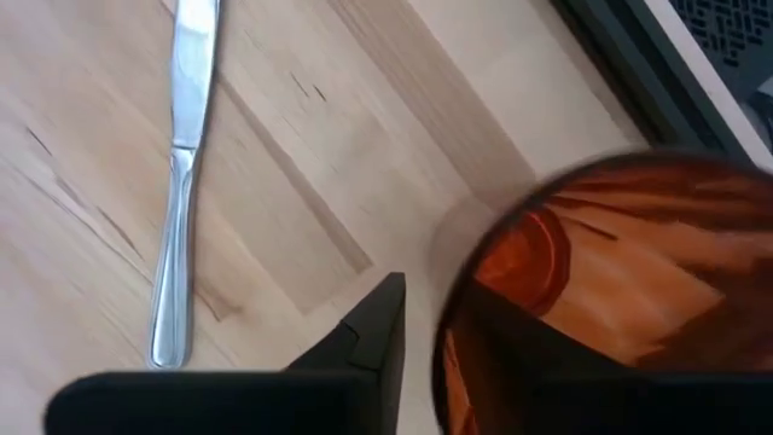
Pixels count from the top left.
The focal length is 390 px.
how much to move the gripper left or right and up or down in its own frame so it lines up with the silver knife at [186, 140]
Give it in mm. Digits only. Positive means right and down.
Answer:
[-105, -26]
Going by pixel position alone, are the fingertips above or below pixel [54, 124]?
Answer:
below
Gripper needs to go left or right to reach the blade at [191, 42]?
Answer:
left
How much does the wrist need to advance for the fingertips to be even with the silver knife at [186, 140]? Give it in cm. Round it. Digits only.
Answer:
9
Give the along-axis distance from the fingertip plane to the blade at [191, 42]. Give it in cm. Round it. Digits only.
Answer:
10
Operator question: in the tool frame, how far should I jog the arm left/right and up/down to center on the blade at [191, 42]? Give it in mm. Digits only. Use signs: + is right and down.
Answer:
[-101, -69]
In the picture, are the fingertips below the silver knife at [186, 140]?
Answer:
yes
